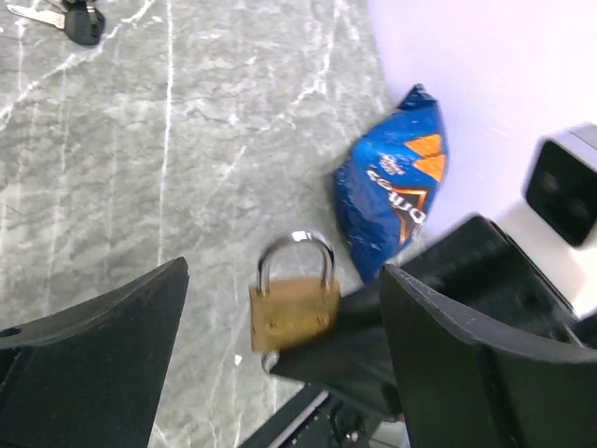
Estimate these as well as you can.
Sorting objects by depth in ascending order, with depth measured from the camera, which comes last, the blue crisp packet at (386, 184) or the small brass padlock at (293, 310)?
the blue crisp packet
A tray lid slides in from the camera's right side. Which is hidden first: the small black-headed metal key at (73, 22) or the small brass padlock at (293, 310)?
the small brass padlock
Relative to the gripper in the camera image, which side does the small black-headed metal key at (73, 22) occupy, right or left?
left
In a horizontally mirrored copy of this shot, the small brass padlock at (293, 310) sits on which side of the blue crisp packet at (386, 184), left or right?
right
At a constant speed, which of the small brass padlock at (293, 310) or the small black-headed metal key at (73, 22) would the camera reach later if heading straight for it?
the small black-headed metal key
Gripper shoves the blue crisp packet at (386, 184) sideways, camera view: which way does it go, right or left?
right
